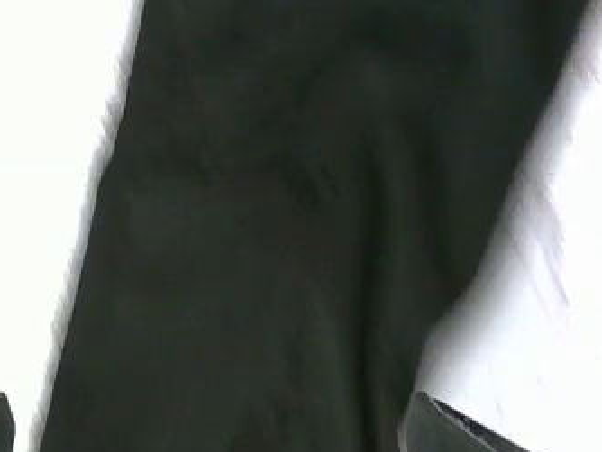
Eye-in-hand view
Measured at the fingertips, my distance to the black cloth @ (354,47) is 0.215 m.
